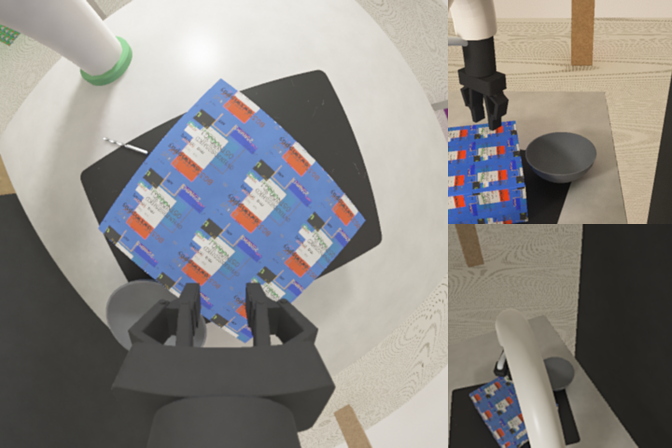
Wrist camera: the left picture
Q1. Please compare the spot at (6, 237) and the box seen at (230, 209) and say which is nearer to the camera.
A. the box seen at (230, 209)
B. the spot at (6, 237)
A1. A

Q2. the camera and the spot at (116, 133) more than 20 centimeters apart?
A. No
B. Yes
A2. B

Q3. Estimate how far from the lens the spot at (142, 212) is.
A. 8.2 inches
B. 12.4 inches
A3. A

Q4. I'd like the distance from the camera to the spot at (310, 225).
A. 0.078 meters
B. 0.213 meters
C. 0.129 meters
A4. B

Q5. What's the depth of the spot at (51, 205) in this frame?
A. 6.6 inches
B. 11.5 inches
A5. B

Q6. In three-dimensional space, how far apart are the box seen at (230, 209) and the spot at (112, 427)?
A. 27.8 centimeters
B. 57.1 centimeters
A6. B

